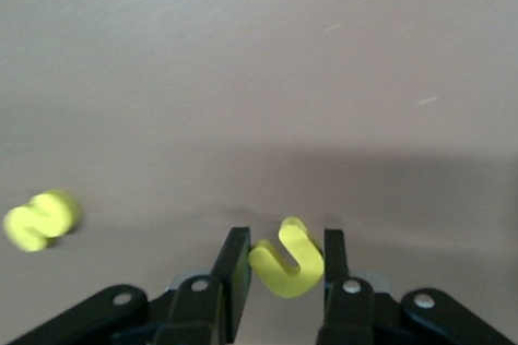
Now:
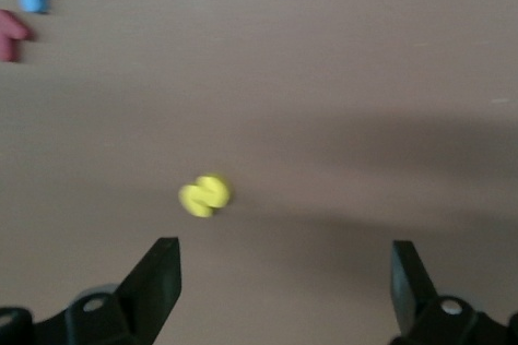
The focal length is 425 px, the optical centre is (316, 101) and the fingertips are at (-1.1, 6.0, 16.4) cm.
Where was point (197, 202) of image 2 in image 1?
[28, 231]
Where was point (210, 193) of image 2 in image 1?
[47, 218]
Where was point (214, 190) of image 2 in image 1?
[54, 213]
